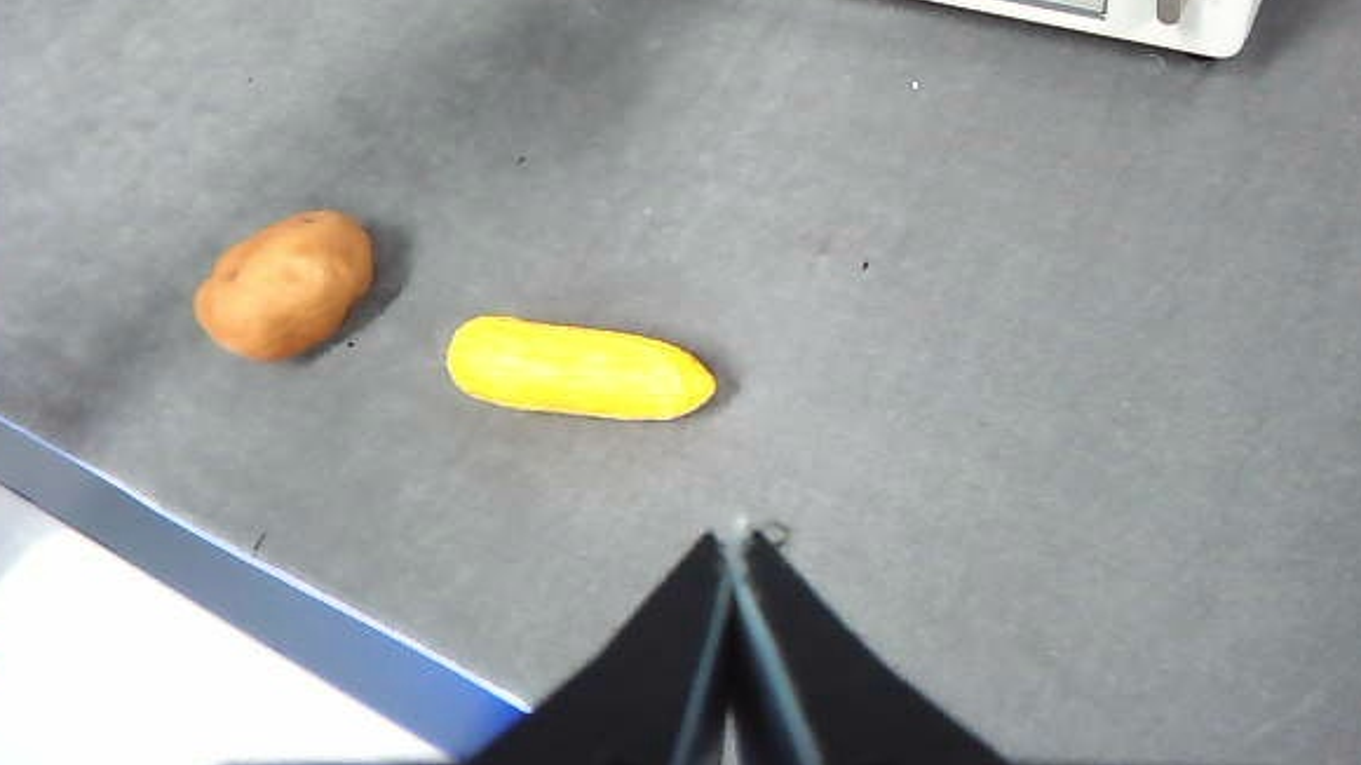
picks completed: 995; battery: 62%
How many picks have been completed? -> 995 picks
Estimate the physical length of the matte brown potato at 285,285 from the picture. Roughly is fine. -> 0.09 m.
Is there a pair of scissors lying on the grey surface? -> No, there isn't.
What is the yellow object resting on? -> The grey surface
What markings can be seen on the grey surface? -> It has a few small dark specks scattered over it.
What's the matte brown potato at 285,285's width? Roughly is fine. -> 0.07 m.
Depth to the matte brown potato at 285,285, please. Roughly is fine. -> 0.53 m.
